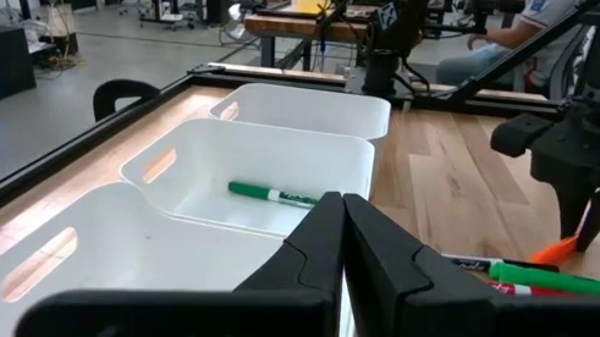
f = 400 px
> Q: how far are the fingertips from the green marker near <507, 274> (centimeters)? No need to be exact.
Approx. 28 cm.
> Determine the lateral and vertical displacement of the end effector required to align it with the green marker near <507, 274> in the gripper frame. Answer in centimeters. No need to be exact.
Right 15 cm, down 16 cm.
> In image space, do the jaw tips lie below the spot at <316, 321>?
No.
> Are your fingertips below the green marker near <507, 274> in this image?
No.
